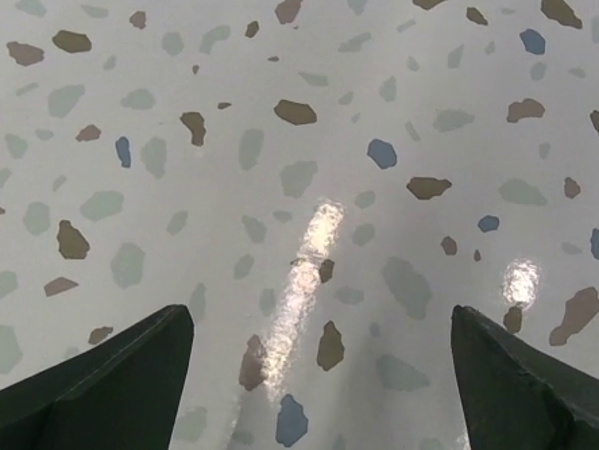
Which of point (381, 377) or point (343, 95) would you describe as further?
point (343, 95)

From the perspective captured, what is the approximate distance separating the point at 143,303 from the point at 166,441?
10.0 cm

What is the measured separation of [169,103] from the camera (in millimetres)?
256

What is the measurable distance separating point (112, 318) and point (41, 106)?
0.111m

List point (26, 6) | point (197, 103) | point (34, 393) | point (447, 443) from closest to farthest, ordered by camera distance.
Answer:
point (34, 393) → point (447, 443) → point (197, 103) → point (26, 6)

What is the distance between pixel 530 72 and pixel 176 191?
0.178 metres

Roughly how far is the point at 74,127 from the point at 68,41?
0.050 meters

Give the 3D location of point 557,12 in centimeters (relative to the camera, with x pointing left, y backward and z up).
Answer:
(-13.3, -25.9, 11.0)

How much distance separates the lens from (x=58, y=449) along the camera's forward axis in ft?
0.270

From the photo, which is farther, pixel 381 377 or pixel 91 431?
pixel 381 377

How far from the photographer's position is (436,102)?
246 millimetres

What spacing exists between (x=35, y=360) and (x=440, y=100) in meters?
0.208

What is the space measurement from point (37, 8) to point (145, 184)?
4.69 inches

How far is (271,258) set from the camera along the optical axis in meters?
0.226

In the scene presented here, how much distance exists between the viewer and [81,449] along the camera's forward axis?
0.089 m

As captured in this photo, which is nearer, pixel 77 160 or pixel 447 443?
pixel 447 443

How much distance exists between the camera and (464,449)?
19.4cm

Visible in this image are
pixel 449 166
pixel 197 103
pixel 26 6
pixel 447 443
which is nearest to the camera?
pixel 447 443

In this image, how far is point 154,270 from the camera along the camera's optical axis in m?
0.228

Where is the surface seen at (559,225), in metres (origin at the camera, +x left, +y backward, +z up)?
(-0.114, -0.221, 0.000)

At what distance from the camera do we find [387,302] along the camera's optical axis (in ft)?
0.707

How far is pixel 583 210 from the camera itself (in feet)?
0.729

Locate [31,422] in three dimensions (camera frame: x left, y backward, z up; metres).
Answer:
(0.037, -0.077, -0.028)
